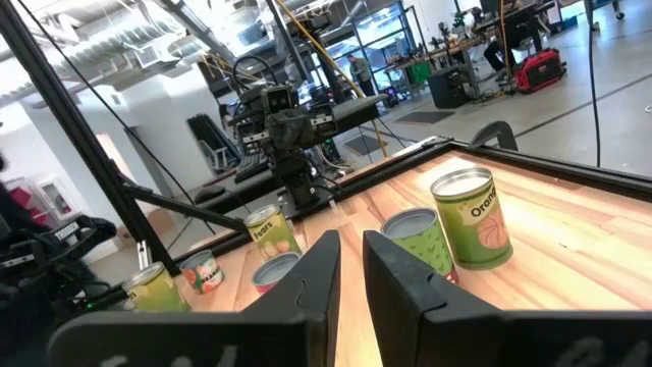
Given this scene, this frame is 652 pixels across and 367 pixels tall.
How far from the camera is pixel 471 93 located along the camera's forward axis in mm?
4775

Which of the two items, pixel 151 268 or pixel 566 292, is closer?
pixel 566 292

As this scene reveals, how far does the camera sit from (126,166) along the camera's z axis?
5383mm

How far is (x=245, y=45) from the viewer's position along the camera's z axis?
16.866 feet

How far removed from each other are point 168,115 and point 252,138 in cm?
555.8

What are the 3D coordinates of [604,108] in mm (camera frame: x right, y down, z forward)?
(2485, -691, 2897)

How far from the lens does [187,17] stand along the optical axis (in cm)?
443.0

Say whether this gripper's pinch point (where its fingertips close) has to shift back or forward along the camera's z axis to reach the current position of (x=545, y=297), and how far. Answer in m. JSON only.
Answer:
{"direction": "forward", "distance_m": 0.201}

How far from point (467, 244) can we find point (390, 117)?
5.50m

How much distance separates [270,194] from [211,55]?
15.895 ft

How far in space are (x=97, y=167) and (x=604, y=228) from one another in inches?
33.61

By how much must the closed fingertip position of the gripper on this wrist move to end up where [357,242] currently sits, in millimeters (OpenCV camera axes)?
(44, 75, 448)

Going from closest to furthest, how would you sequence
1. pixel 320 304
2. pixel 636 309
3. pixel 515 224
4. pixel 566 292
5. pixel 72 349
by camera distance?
pixel 72 349 < pixel 320 304 < pixel 636 309 < pixel 566 292 < pixel 515 224

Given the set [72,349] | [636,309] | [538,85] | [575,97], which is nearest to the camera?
[72,349]

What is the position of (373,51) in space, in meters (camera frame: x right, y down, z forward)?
(0.786, -2.179, 5.314)

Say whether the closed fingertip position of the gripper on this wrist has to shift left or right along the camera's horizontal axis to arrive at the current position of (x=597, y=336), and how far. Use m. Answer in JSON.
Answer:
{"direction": "right", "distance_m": 0.019}

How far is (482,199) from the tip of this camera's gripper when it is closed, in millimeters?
284

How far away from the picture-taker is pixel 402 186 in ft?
2.31

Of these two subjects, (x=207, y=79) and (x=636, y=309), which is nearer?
(x=636, y=309)

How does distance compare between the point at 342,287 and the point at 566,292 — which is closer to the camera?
the point at 566,292

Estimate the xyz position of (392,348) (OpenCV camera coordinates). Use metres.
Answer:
(0.016, 0.039, 0.078)

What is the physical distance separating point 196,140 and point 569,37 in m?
6.29

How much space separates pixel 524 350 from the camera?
0.04 m

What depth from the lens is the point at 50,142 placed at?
4755mm

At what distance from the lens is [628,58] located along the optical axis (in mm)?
3702

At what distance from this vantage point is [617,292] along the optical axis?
0.29 m

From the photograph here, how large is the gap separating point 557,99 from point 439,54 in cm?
168.7
